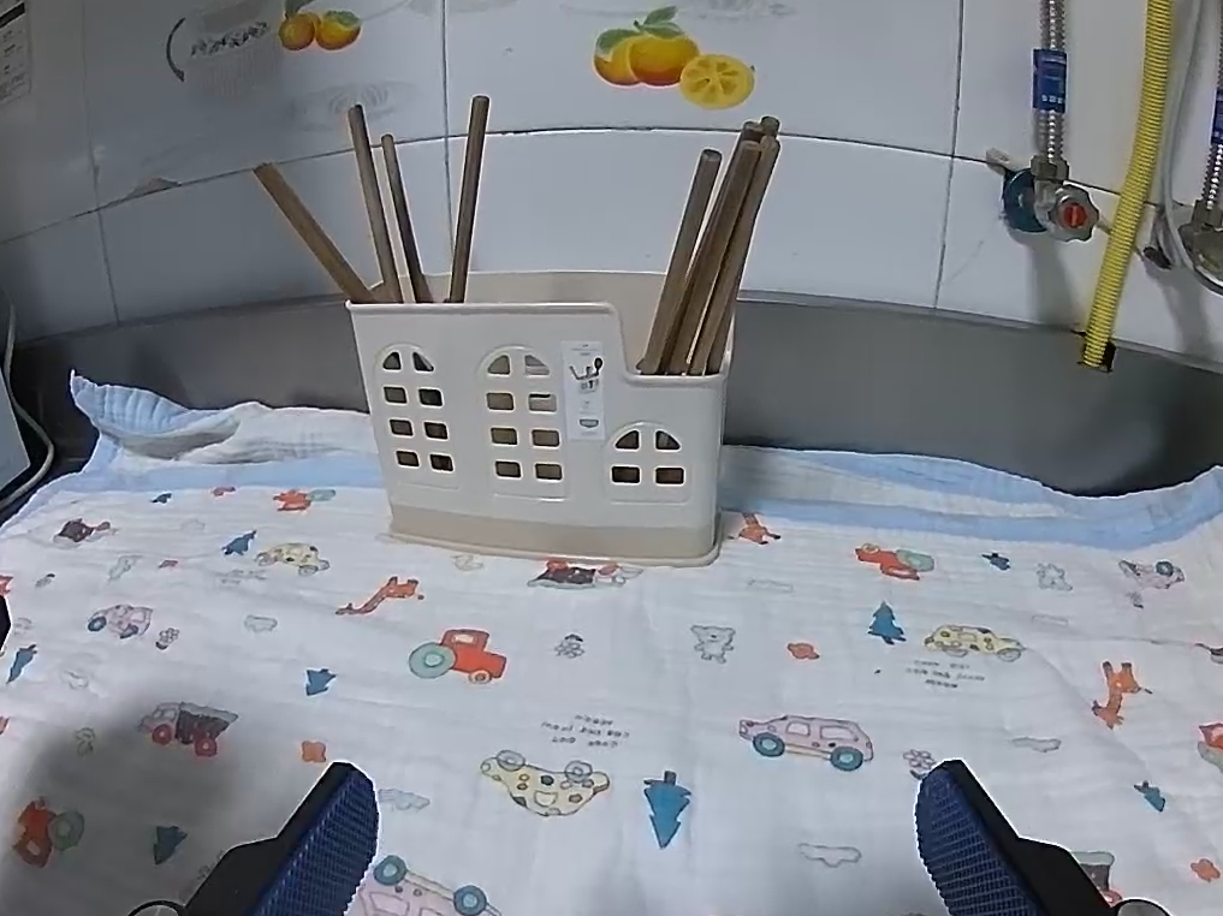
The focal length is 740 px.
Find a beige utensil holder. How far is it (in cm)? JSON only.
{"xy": [512, 411], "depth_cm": 35.7}
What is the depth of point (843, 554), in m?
0.41
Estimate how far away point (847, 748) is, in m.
0.29
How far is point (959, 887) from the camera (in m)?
0.10
